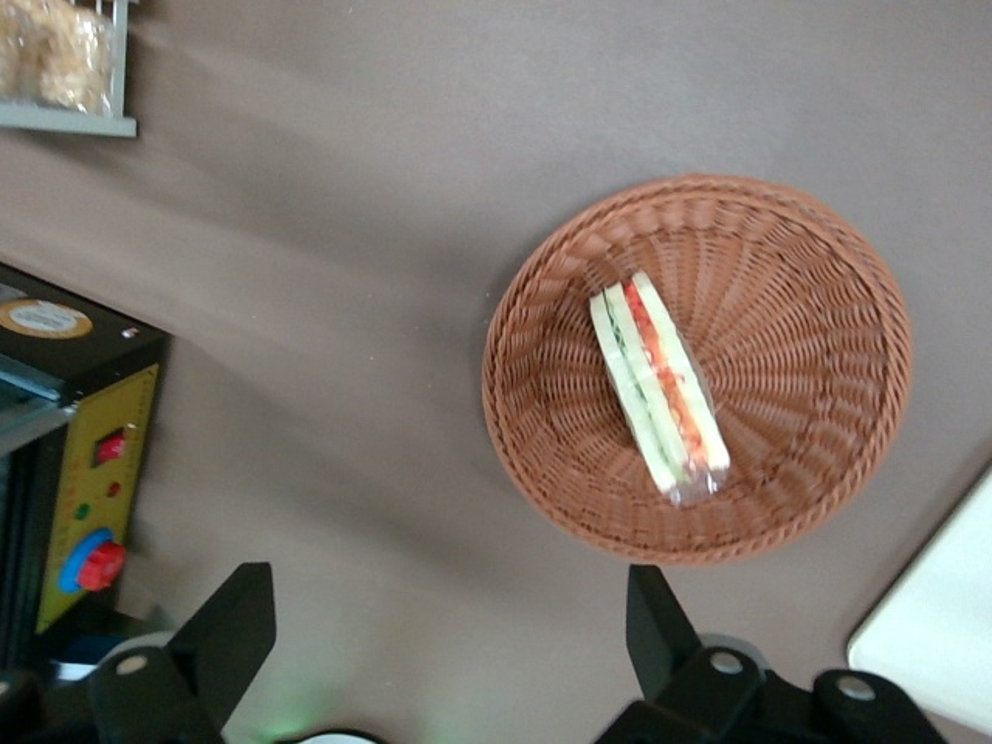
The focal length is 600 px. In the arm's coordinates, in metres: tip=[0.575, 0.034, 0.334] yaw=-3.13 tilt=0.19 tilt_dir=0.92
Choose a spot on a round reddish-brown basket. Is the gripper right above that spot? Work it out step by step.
Round reddish-brown basket: pixel (822, 278)
Where the gripper would land: (527, 328)
Gap right in the image ≈ 0.205 m
Gap up in the image ≈ 0.038 m
Image right, in the arm's axes = (cos(yaw), sin(yaw)) = (cos(-3.13), sin(-3.13)) = (-1.000, -0.012)
Image up, in the arm's axes = (-sin(yaw), cos(yaw)) = (0.012, -1.000)
Move = gap right * image right + gap up * image up = 0.205 * (-1.000, -0.012) + 0.038 * (0.012, -1.000) = (-0.205, -0.040) m
Target = tip + move = (0.575, 0.034) + (-0.205, -0.040) = (0.370, -0.006) m
Distance to move = sqrt((-0.205)^2 + (-0.040)^2) = 0.209 m
Lined up (within 0.02 m)? 0.209 >= 0.02, so no
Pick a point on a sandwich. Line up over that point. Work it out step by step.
Sandwich: pixel (659, 385)
Where the gripper would land: (527, 328)
Gap right in the image ≈ 0.090 m
Gap up in the image ≈ -0.025 m
Image right, in the arm's axes = (cos(yaw), sin(yaw)) = (cos(-3.13), sin(-3.13)) = (-1.000, -0.012)
Image up, in the arm's axes = (-sin(yaw), cos(yaw)) = (0.012, -1.000)
Move = gap right * image right + gap up * image up = 0.090 * (-1.000, -0.012) + (-0.025) * (0.012, -1.000) = (-0.090, 0.024) m
Target = tip + move = (0.575, 0.034) + (-0.090, 0.024) = (0.485, 0.058) m
Distance to move = sqrt((-0.090)^2 + 0.024^2) = 0.093 m
Lined up before the move (within 0.02 m)? 0.093 >= 0.02, so no
